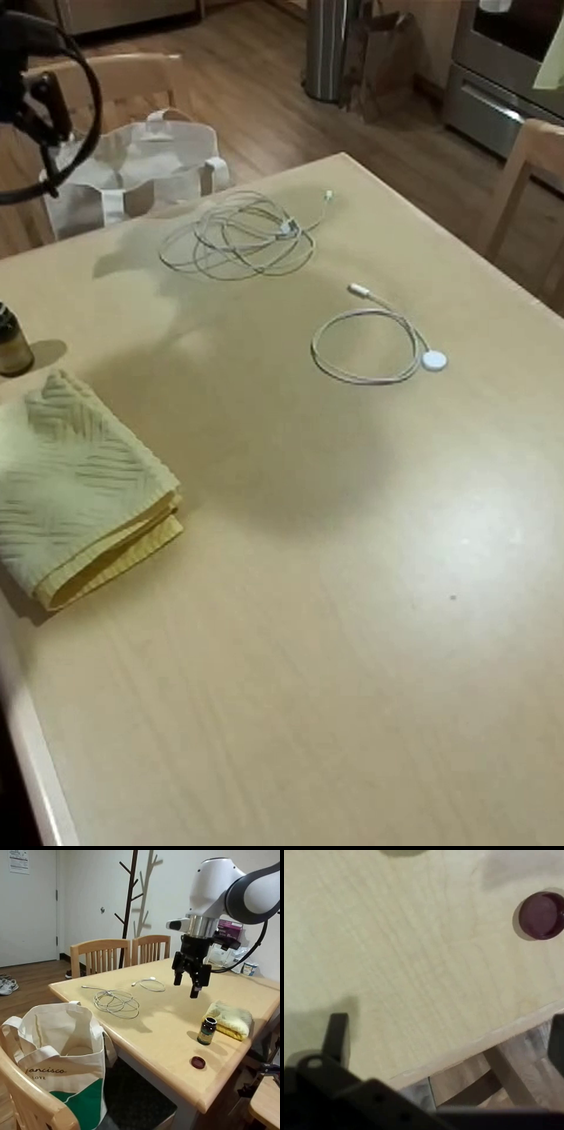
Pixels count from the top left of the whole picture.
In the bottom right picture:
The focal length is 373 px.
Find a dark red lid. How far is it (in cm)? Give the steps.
Pixel: (542, 915)
Edges: (544, 891), (544, 939)
Size in pixels = 939 - 891 = 48 px
Real size ~ 4.2 cm
Depth = focal length * real size / size in pixels = 373 * 4.2 / 48 = 32.6 cm
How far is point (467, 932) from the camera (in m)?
0.328
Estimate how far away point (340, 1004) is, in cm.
34.5
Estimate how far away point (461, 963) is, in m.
0.338
